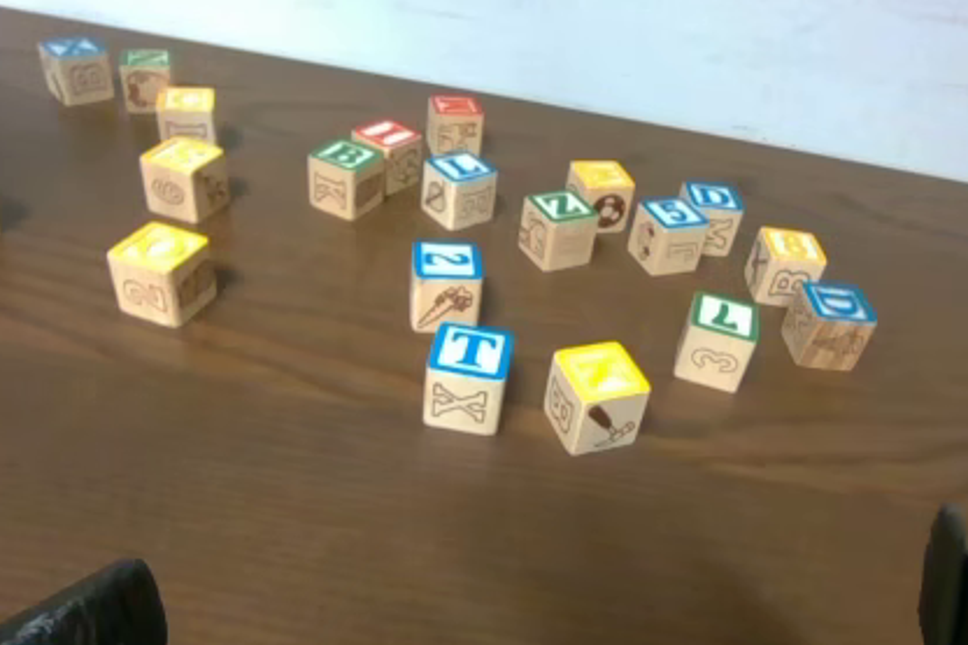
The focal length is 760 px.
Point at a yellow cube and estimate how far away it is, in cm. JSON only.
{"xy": [596, 399], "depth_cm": 28.0}
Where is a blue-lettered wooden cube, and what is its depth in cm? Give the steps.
Position in the image: (466, 357)
Edges: (456, 430), (476, 327)
Apparent span = sqrt((476 - 456)^2 + (430 - 327)^2) = 105 px
Physical span: about 4.1 cm
Distance = focal length * physical span / apparent span = 760 * 4.1 / 105 = 29.7 cm
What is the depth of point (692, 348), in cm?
33.4
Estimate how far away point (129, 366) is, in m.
0.301
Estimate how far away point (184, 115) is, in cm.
41.9
